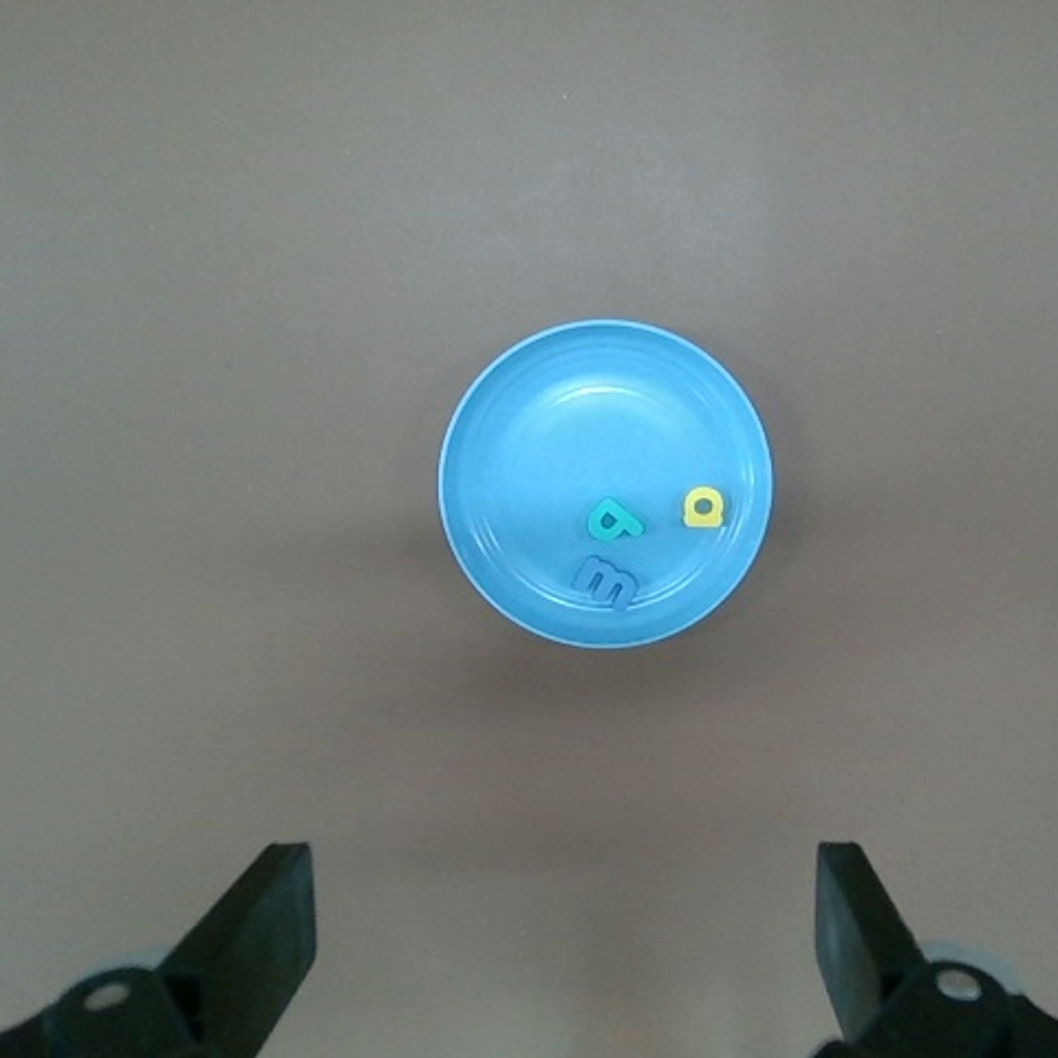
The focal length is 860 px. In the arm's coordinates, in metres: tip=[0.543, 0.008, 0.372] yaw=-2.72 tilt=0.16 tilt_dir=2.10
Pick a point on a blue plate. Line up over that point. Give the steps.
Blue plate: at (607, 457)
Where the gripper would land: (593, 489)
Offset right in the image ≈ 0.009 m
Offset up in the image ≈ 0.020 m
Image right, in the arm's axes = (cos(yaw), sin(yaw)) = (cos(-2.72), sin(-2.72)) = (-0.912, -0.409)
Image up, in the arm's axes = (-sin(yaw), cos(yaw)) = (0.409, -0.912)
Move = offset right · image right + offset up · image up = 0.009 · (-0.912, -0.409) + 0.020 · (0.409, -0.912) = (0.000, -0.022) m
Target = tip + move = (0.543, 0.008) + (0.000, -0.022) = (0.543, -0.014) m
Distance to move = √(0.000² + (-0.022)²) = 0.022 m
Lined up before moving (within 0.02 m)? 0.022 ≥ 0.02, so no
